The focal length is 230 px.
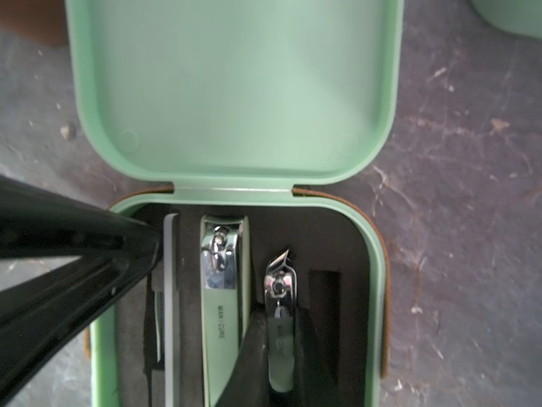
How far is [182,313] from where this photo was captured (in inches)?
3.75

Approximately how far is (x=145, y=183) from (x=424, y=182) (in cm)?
11.2

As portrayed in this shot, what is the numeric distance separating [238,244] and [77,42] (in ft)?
0.308

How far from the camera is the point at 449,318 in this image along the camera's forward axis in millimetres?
91

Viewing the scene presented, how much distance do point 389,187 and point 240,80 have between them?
0.070m

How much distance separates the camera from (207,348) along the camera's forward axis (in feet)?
0.291

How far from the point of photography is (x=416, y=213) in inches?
3.50

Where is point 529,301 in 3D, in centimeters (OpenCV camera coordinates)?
(10.5, 3.7, 8.8)

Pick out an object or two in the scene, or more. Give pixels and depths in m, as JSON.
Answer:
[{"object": "large clipper", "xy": [224, 282], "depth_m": 0.086}, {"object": "small clipper", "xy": [279, 282], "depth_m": 0.087}, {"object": "open mint green case", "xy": [374, 268], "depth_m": 0.088}, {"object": "nail file", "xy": [171, 299], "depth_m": 0.093}, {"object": "black insert", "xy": [314, 232], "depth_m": 0.089}]

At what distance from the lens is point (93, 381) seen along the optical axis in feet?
0.310

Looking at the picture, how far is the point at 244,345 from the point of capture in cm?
7.5

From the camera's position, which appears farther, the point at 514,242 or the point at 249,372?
the point at 514,242

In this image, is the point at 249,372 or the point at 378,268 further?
the point at 378,268

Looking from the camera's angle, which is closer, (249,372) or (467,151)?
(249,372)

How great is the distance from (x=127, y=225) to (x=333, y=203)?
0.070 meters

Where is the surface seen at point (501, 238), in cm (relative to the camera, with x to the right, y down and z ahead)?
(9.3, 1.3, 8.7)

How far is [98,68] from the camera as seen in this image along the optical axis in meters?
0.090

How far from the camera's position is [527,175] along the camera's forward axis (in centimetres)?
8.5
